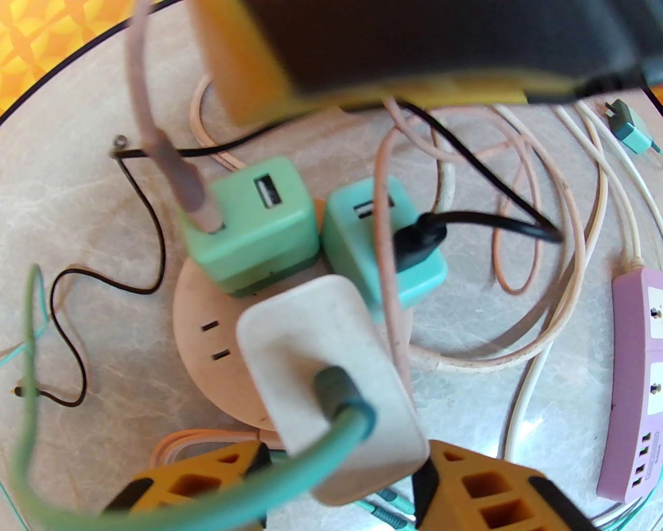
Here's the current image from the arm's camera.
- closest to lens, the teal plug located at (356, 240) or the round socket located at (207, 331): The teal plug.
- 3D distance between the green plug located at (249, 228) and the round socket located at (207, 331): 6 cm.
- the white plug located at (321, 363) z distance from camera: 8 cm.
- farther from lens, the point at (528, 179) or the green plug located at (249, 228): The point at (528, 179).
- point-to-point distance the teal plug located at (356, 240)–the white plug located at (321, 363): 4 cm.
